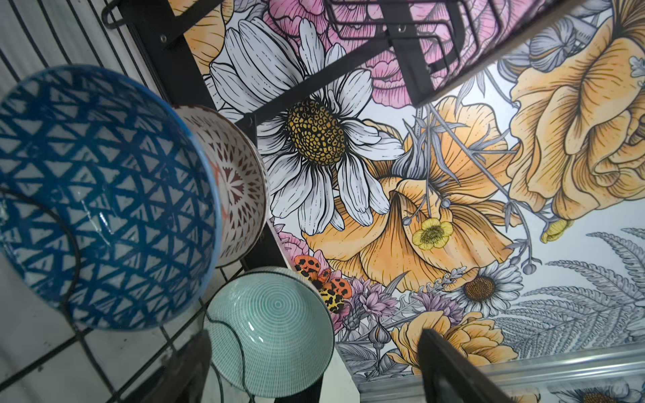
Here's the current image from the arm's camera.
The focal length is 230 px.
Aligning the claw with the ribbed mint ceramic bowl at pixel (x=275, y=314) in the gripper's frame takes 37 millimeters left and 92 millimeters down.
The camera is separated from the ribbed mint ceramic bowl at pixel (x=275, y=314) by 219 millimeters.
